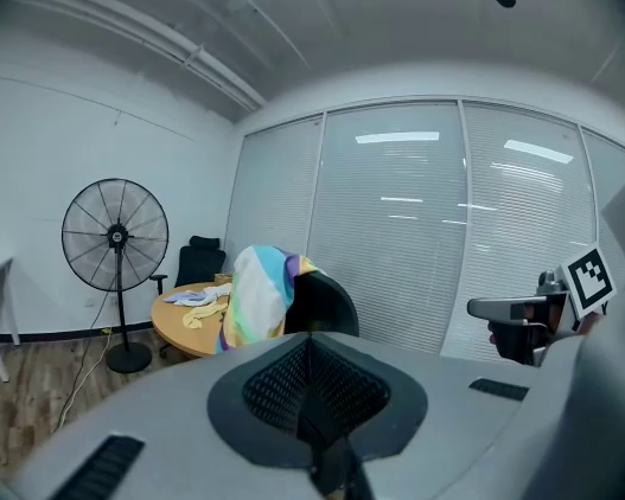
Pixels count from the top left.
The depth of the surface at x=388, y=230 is 112 cm.
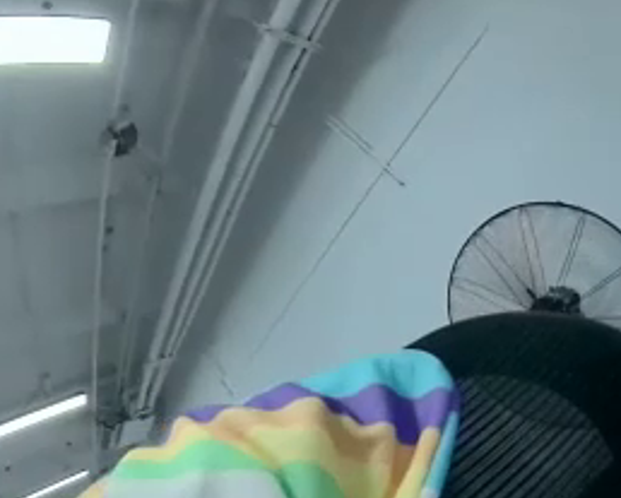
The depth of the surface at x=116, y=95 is 173 cm.
